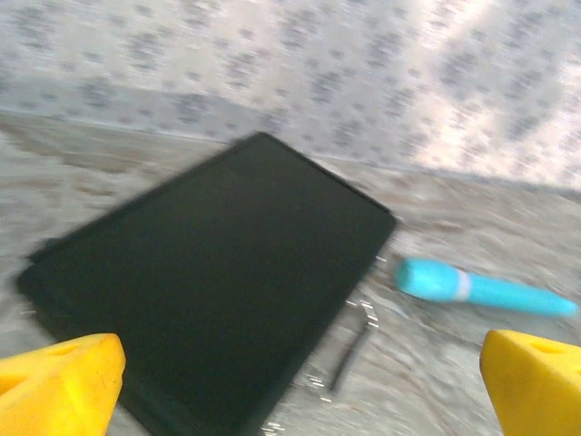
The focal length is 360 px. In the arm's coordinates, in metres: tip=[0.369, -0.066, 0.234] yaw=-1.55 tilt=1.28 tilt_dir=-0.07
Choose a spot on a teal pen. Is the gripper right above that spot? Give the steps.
Teal pen: at (432, 281)
Spot straight below the gripper: below the picture
Offset right in the picture: about 0.196 m
Offset up in the picture: about 0.185 m
Picture right, in the arm's axes = (cos(yaw), sin(yaw)) = (cos(-1.55), sin(-1.55)) = (0.021, -1.000)
Picture up, in the arm's axes = (-sin(yaw), cos(yaw)) = (1.000, 0.021)
Move = offset right * picture right + offset up * picture up = 0.196 * (0.021, -1.000) + 0.185 * (1.000, 0.021) = (0.189, -0.192) m
Goal = tip + move = (0.369, -0.066) + (0.189, -0.192) = (0.558, -0.258) m
Length of the move = sqrt(0.189^2 + (-0.192)^2) = 0.269 m
Lined up (within 0.02 m)? 0.269 >= 0.02, so no
